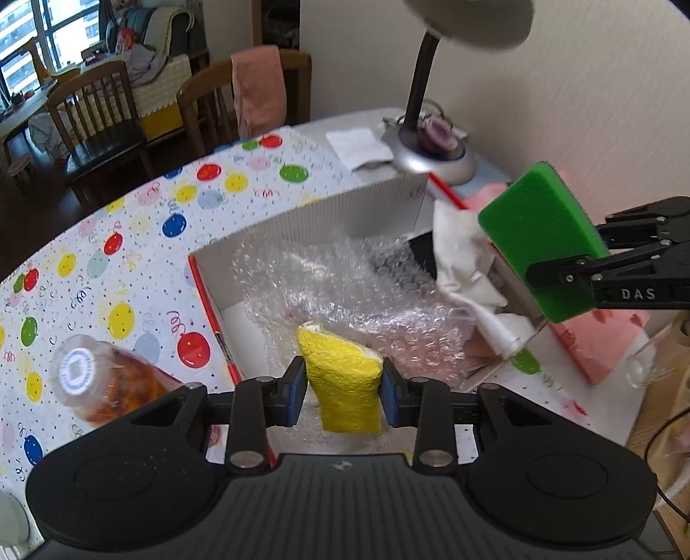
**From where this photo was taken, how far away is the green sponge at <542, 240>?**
It's about 18.5 centimetres away.

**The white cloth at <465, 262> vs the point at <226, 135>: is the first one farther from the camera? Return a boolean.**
false

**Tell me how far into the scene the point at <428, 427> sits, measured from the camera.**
7.2 centimetres.

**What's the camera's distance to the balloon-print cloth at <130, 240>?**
That's 40.8 centimetres.

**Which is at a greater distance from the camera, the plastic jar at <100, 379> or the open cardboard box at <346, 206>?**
The open cardboard box is more distant.

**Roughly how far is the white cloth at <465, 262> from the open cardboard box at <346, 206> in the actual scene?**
Around 14.7 centimetres, point to point.

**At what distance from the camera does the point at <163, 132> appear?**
Around 150.5 centimetres.

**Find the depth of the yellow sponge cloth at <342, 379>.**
Somewhere near 13.6 centimetres.

